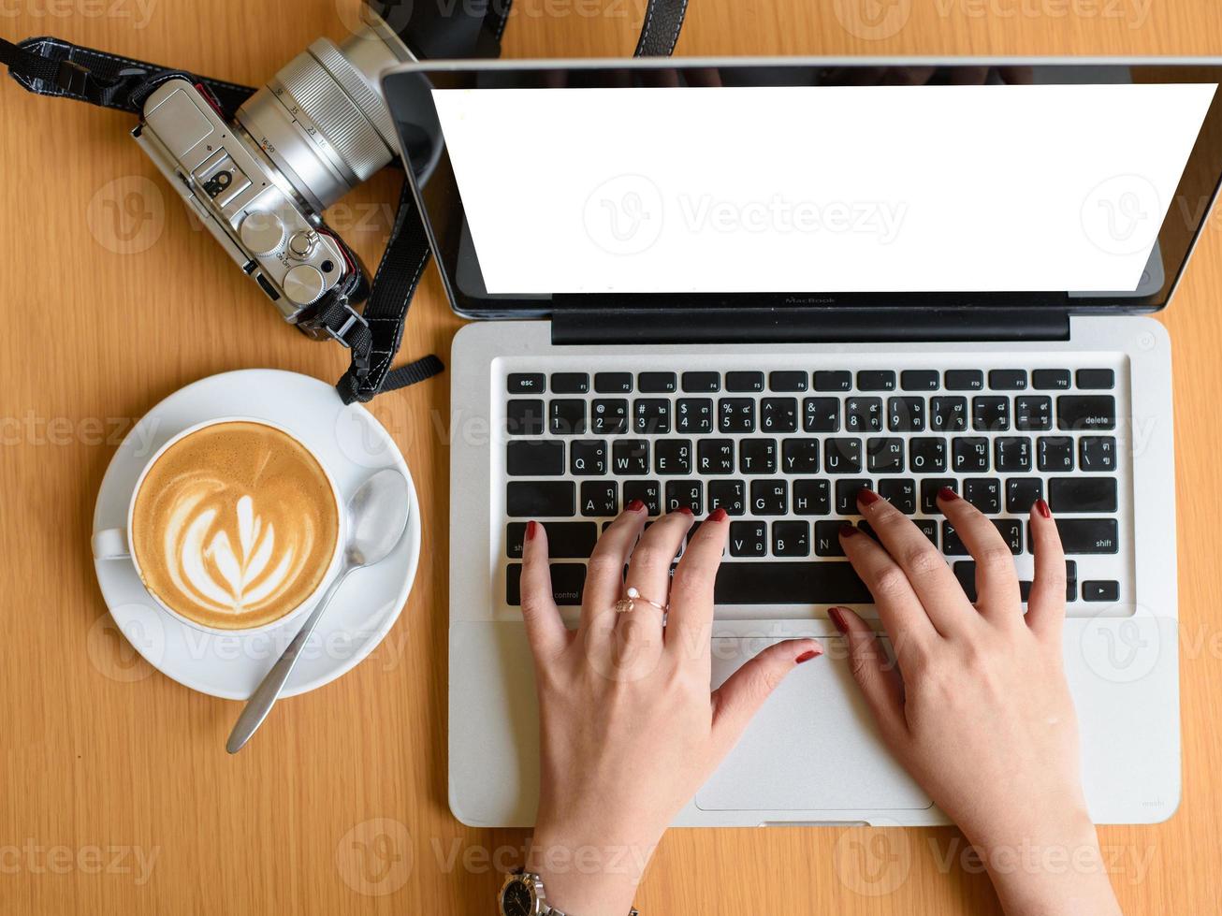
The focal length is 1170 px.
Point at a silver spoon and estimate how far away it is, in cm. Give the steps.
Position in the image: (360, 550)
Edges: (231, 753), (401, 476)
Span in the image = sqrt((401 - 231)**2 + (753 - 476)**2) = 325 px
Physical span ~ 14.5 cm
Depth = focal length * physical span / span in the image = 1170 * 14.5 / 325 = 52.2 cm
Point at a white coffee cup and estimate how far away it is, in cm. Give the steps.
Position in the image: (123, 551)
Edges: (96, 532), (343, 532)
Span in the image = 343 - 96 = 247 px
Physical span ~ 10.4 cm
Depth = focal length * physical span / span in the image = 1170 * 10.4 / 247 = 49.3 cm
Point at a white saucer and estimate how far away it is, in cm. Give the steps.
Position in the image: (352, 601)
Edges: (237, 697), (286, 372)
Span in the image = sqrt((286 - 237)**2 + (697 - 372)**2) = 329 px
Physical span ~ 14.8 cm
Depth = focal length * physical span / span in the image = 1170 * 14.8 / 329 = 52.6 cm
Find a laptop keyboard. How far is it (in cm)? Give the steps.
Position in the image: (818, 466)
Edges: (499, 460), (1120, 466)
Span in the image = sqrt((1120 - 499)**2 + (466 - 460)**2) = 621 px
Physical span ~ 28.2 cm
Depth = focal length * physical span / span in the image = 1170 * 28.2 / 621 = 53.1 cm
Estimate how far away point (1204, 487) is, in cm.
54.9
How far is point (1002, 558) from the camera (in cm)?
51.1
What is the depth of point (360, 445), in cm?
53.5
